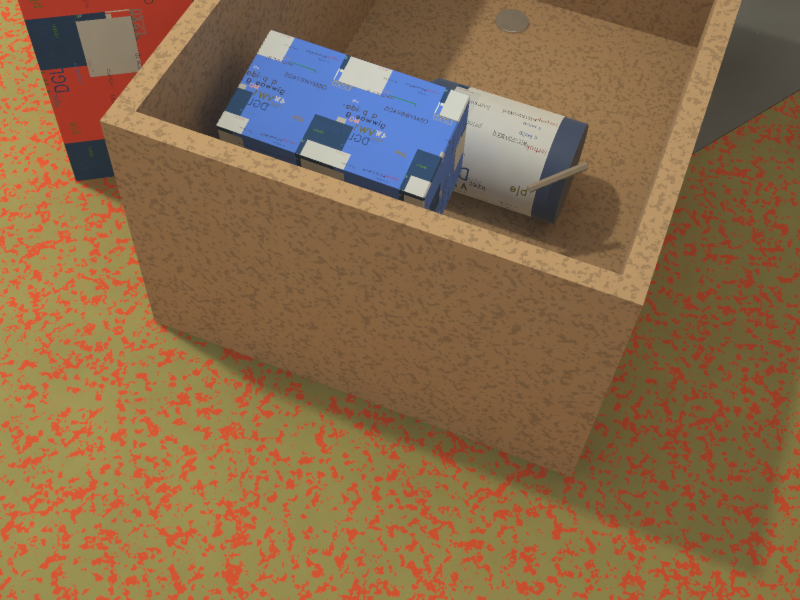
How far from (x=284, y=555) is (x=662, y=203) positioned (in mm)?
264

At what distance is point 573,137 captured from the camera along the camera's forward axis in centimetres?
63.3

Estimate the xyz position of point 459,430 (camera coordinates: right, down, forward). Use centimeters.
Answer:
(3.3, 7.3, 59.0)

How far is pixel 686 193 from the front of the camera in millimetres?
705

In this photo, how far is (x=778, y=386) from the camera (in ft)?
2.044

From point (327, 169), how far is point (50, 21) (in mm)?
184

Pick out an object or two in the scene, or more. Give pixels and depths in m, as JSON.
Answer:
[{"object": "box", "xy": [350, 121], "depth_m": 0.542}]

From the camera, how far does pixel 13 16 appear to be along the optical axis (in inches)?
30.47

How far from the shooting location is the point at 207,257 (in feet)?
1.795

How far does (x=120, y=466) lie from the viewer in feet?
1.891

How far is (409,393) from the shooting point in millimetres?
578

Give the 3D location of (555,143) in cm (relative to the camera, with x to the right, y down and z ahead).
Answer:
(9.3, -9.4, 63.2)

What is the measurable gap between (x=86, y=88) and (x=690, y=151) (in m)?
0.353

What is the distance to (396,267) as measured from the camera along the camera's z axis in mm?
489

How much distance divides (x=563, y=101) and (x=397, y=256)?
1.015 ft

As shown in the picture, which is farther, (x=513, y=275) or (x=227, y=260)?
(x=227, y=260)

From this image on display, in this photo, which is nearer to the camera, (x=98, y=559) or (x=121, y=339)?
(x=98, y=559)

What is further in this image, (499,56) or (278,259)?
(499,56)
